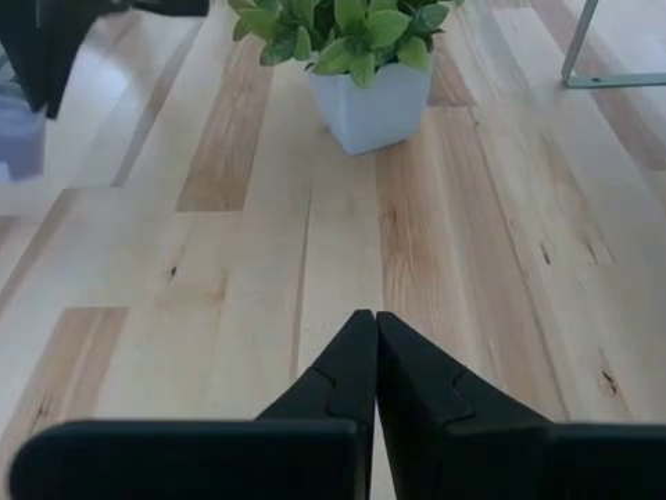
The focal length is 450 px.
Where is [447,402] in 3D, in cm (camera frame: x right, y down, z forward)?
(1.6, 2.1, 6.3)

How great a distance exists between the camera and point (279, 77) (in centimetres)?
40.9

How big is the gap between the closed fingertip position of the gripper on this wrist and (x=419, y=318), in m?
0.134

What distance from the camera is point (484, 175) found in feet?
1.013

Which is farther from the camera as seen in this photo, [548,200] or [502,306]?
[548,200]

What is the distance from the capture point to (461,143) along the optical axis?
0.333 m

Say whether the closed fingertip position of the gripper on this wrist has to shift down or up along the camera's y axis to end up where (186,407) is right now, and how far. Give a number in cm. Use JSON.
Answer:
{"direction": "down", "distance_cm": 5.4}

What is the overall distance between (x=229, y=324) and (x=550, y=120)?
0.284 meters

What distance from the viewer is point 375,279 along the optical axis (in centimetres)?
25.5

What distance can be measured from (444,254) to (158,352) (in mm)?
165

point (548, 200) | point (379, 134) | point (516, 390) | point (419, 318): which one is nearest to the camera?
point (516, 390)

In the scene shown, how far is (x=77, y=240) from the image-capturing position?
0.933ft

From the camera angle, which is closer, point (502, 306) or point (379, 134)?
point (502, 306)

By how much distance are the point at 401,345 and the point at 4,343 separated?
244 mm

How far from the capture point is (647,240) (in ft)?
0.867

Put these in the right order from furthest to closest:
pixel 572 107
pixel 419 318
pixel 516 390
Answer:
pixel 572 107 → pixel 419 318 → pixel 516 390

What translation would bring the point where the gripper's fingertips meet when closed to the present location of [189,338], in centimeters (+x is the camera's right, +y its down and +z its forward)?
(-8.5, 2.7, 12.6)

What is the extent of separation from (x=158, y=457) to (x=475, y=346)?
0.688 ft

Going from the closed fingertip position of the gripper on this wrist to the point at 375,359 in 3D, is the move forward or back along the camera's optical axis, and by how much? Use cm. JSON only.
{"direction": "back", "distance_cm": 2.9}

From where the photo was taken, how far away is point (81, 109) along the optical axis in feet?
1.278

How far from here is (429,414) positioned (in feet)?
0.204

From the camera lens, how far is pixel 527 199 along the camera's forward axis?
0.956 feet

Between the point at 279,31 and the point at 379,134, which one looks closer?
the point at 279,31

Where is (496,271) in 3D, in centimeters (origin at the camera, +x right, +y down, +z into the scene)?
(9.2, 1.2, 25.5)

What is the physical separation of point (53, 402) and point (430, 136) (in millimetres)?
290

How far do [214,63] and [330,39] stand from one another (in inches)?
9.32

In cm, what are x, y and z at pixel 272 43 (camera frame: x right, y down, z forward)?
(-3.2, -11.0, 24.2)
